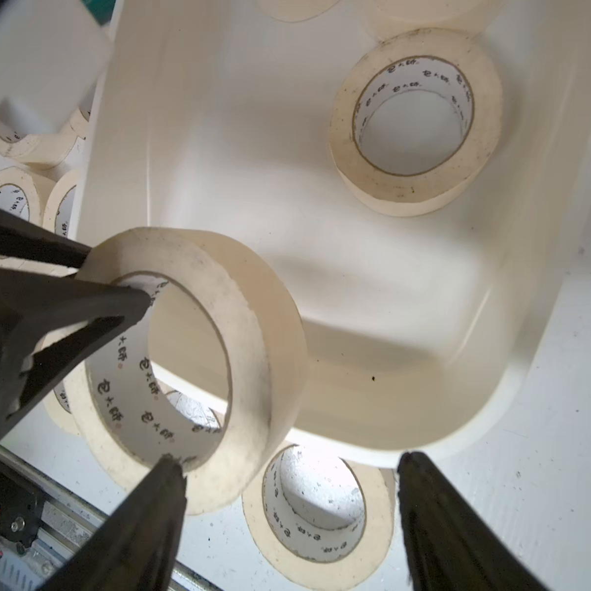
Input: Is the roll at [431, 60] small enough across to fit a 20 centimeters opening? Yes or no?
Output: yes
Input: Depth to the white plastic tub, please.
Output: 25.8 centimeters
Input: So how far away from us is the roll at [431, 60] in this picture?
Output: 23.5 centimeters
